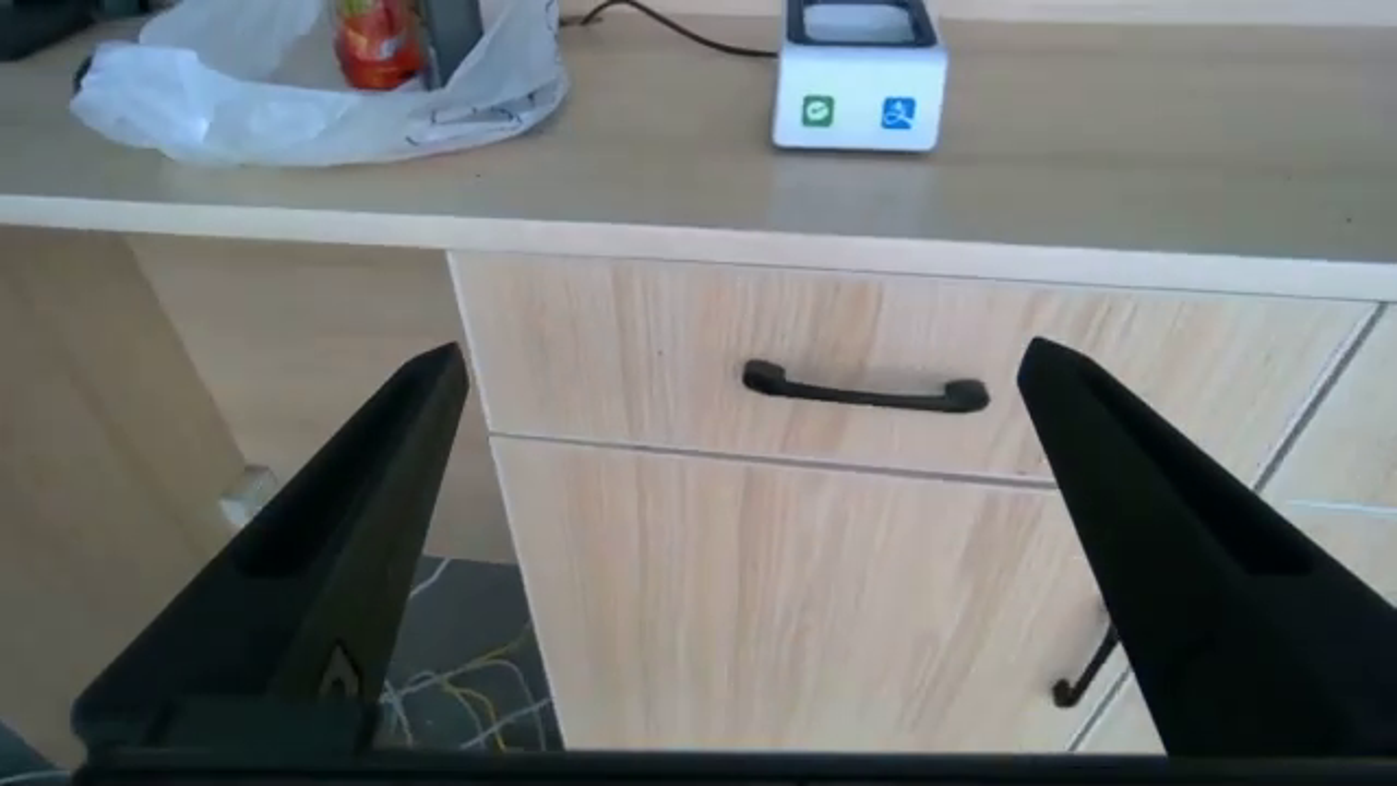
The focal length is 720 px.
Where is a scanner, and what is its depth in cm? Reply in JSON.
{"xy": [858, 88], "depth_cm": 39.0}
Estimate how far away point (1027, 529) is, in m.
0.438
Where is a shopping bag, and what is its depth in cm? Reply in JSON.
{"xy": [260, 99], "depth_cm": 33.4}
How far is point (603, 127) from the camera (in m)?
0.445
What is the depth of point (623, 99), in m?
0.490
